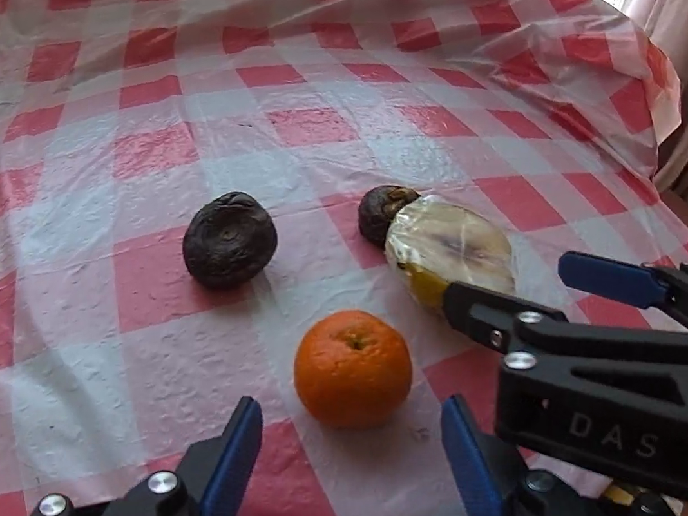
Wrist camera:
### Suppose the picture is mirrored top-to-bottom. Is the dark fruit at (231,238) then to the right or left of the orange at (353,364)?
left

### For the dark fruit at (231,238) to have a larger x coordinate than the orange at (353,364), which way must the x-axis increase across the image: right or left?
left

